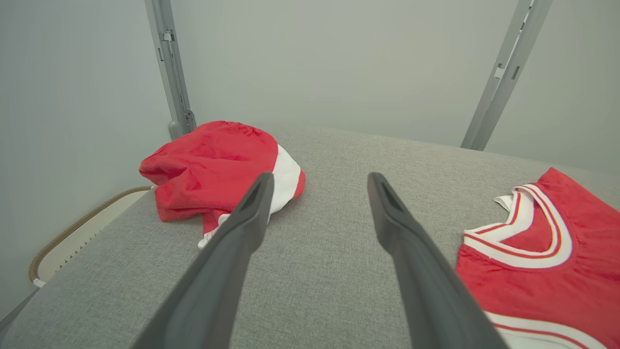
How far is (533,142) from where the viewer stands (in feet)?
2.256

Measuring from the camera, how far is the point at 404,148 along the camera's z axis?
1.397 feet

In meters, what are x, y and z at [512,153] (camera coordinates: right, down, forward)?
(0.637, -0.045, 0.720)

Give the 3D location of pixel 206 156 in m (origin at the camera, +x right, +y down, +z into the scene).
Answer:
(-0.138, -0.015, 0.317)

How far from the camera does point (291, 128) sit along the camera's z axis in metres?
0.492

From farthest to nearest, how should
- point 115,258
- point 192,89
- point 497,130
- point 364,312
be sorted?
point 192,89 → point 497,130 → point 115,258 → point 364,312

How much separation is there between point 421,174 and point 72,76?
0.672 metres

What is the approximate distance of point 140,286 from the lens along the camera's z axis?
200 mm

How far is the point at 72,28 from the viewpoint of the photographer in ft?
1.402

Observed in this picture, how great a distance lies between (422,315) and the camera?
61mm

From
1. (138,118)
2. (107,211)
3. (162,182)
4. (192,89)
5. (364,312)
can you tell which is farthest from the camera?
(192,89)

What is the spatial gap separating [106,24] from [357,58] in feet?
2.011

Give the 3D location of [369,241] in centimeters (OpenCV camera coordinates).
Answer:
(6.2, 7.5, 24.1)

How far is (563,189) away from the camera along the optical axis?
280 mm

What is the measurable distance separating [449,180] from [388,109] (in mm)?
445

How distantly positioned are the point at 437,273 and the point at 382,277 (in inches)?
6.46

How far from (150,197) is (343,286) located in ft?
0.884

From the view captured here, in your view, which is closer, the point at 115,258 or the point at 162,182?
the point at 115,258

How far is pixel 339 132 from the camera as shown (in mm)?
481

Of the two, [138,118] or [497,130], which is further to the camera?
[497,130]

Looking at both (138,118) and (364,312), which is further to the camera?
(138,118)

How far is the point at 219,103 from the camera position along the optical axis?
84.3 cm

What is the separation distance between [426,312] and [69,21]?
68.7 centimetres
